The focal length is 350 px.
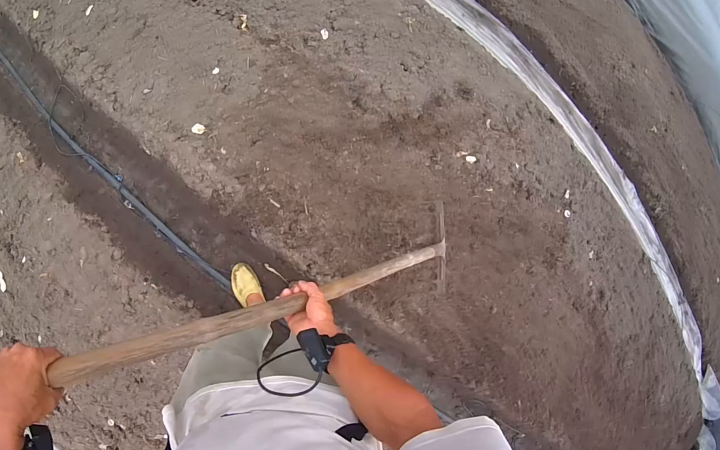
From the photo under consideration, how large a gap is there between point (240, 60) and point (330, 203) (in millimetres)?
611

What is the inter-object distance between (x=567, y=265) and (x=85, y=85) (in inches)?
87.63

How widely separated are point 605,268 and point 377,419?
171.2cm

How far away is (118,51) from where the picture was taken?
38.48 inches

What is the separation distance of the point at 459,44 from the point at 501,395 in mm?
1586

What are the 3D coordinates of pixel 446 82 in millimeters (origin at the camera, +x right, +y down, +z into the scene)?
(349, -568, 1290)

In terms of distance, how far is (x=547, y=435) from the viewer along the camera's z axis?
1.549 m

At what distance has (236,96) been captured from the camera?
1087 mm

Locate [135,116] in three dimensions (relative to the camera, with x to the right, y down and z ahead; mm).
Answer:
(-778, -389, 1004)

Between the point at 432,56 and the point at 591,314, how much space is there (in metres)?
1.508

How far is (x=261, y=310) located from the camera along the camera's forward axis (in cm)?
56.6

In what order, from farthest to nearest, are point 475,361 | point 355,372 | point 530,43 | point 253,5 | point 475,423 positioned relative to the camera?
1. point 530,43
2. point 475,361
3. point 253,5
4. point 355,372
5. point 475,423

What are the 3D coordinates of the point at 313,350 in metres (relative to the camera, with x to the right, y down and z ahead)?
(-0.071, 0.196, 0.519)

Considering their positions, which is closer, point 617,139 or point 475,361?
point 475,361

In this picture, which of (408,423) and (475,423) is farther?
(408,423)

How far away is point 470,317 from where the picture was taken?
1.337 metres

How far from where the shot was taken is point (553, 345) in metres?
1.463

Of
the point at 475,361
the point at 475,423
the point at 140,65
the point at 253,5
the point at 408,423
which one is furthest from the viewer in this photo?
the point at 475,361

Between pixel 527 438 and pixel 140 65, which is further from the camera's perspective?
pixel 527 438

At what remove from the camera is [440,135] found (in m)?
1.289

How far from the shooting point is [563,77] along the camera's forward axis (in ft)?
5.100

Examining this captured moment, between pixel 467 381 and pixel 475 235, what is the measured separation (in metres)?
0.645

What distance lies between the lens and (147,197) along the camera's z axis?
1.172 m
